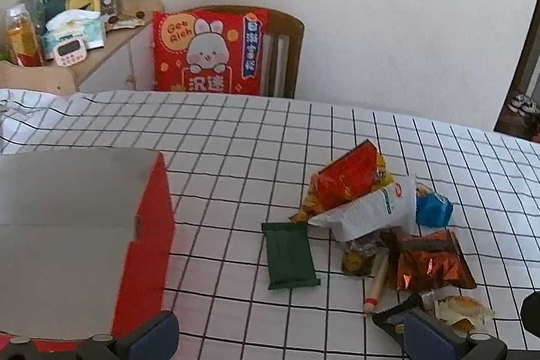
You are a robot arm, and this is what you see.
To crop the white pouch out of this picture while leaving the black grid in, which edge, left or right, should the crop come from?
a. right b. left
a
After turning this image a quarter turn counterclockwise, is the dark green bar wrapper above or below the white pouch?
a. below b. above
a
